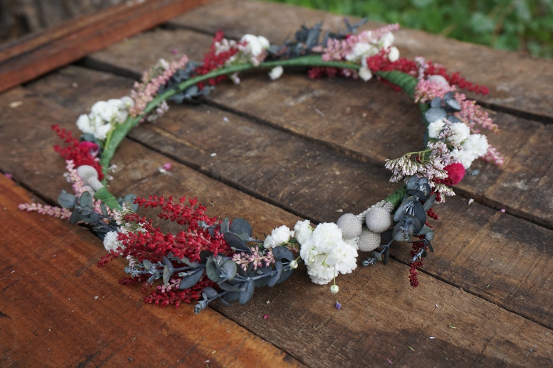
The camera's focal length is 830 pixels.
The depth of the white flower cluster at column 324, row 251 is 38.9 centimetres.
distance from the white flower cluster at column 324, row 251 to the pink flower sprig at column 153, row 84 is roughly 22.0 centimetres
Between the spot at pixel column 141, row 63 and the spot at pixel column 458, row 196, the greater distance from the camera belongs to the spot at pixel column 141, row 63.
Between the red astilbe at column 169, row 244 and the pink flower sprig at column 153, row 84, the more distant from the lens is the pink flower sprig.
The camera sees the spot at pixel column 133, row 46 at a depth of 66.4 centimetres.
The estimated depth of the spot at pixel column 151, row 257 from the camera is 40.8 centimetres.
